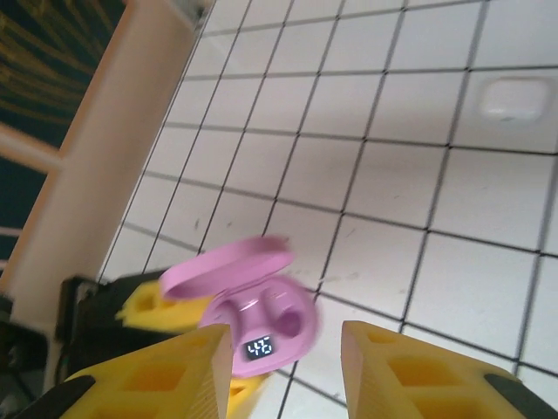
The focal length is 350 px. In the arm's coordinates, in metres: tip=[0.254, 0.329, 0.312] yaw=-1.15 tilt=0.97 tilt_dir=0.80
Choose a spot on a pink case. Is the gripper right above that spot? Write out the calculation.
Pink case: at (261, 327)
Going straight down, the gripper lands at: (431, 353)
Offset right in the picture ≈ -0.039 m
Offset up in the picture ≈ 0.009 m
Picture right, in the arm's axes = (cos(yaw), sin(yaw)) = (cos(-1.15), sin(-1.15)) = (0.408, -0.913)
Picture up, in the arm's axes = (-sin(yaw), cos(yaw)) = (0.913, 0.408)
Move = offset right * picture right + offset up * picture up = -0.039 * (0.408, -0.913) + 0.009 * (0.913, 0.408) = (-0.008, 0.039) m
Goal = tip + move = (0.254, 0.329) + (-0.008, 0.039) = (0.246, 0.368) m
Length of the move = sqrt((-0.008)^2 + 0.039^2) = 0.040 m
Lined up (within 0.02 m)? 0.040 >= 0.02, so no
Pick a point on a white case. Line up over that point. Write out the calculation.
White case: at (509, 97)
Going straight down, the gripper lands at: (431, 353)
Offset right in the picture ≈ 0.122 m
Offset up in the picture ≈ 0.242 m
Picture right, in the arm's axes = (cos(yaw), sin(yaw)) = (cos(-1.15), sin(-1.15)) = (0.408, -0.913)
Picture up, in the arm's axes = (-sin(yaw), cos(yaw)) = (0.913, 0.408)
Move = offset right * picture right + offset up * picture up = 0.122 * (0.408, -0.913) + 0.242 * (0.913, 0.408) = (0.271, -0.013) m
Goal = tip + move = (0.254, 0.329) + (0.271, -0.013) = (0.525, 0.316) m
Length of the move = sqrt(0.271^2 + (-0.013)^2) = 0.271 m
Lined up to begin with (within 0.02 m)? 0.271 >= 0.02, so no
